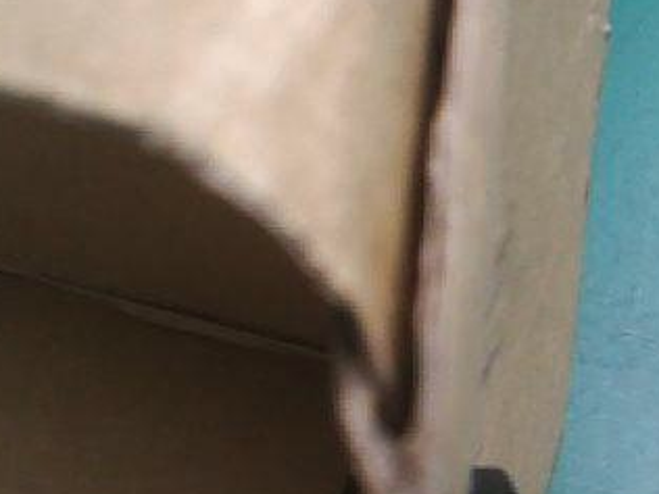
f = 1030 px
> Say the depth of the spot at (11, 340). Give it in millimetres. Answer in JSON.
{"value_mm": 215}
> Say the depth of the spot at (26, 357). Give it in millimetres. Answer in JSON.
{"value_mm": 214}
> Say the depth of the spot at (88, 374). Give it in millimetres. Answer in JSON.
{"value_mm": 211}
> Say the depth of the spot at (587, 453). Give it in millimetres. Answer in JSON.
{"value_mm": 238}
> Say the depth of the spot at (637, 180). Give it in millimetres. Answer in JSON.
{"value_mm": 273}
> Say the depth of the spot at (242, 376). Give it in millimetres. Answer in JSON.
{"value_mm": 207}
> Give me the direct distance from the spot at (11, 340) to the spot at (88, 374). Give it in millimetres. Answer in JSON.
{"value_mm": 17}
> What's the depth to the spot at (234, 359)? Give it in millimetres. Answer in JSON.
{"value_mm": 208}
